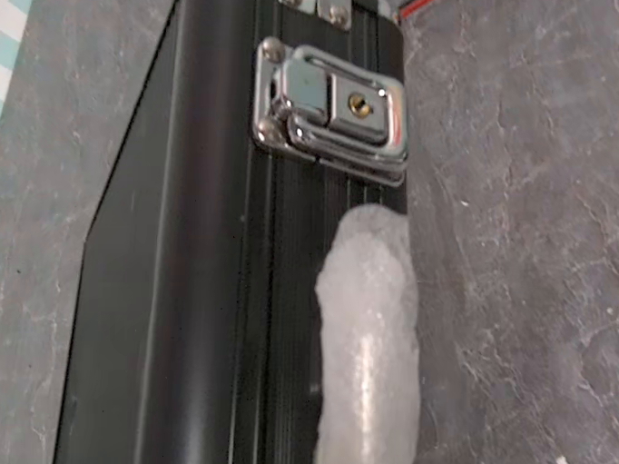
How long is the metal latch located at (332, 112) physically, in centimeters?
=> Roughly 3.2 cm.
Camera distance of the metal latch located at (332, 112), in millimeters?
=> Roughly 120 mm from the viewpoint.
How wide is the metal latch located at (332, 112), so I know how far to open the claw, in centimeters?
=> Approximately 2.2 cm.
